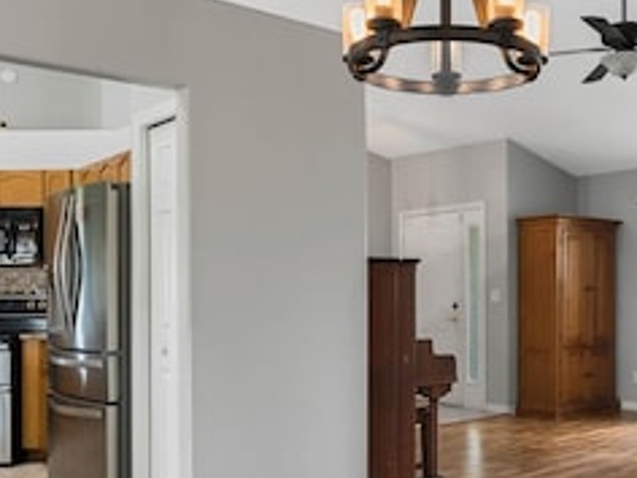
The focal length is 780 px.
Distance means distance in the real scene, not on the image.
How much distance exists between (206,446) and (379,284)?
4.29ft

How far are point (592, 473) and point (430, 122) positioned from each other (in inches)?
164

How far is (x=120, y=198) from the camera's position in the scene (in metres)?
4.34

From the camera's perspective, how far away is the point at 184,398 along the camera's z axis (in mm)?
3474

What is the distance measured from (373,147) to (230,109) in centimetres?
551

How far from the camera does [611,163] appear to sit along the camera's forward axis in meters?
7.68

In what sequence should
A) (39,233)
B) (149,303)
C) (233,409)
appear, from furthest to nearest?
(39,233)
(149,303)
(233,409)

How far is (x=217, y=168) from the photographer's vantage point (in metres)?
3.59

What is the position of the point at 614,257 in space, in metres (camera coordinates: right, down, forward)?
(3.12, 0.19, 7.77)

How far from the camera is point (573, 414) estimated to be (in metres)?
7.34

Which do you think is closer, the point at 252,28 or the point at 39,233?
the point at 252,28

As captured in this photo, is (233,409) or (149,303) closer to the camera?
(233,409)

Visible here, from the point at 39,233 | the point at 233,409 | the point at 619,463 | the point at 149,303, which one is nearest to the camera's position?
the point at 233,409

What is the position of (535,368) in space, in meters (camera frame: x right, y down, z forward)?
(2.19, 1.30, 7.49)

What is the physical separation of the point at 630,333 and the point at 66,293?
549 centimetres

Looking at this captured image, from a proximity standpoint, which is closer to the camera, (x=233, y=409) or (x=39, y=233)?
(x=233, y=409)

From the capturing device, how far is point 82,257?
4.42 m

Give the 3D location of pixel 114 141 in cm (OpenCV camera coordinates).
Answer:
(-156, -76, 680)

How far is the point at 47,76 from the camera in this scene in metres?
7.91

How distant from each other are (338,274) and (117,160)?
178 cm

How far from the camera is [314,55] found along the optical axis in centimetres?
389

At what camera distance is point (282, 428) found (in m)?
3.68

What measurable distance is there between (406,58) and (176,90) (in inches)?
129
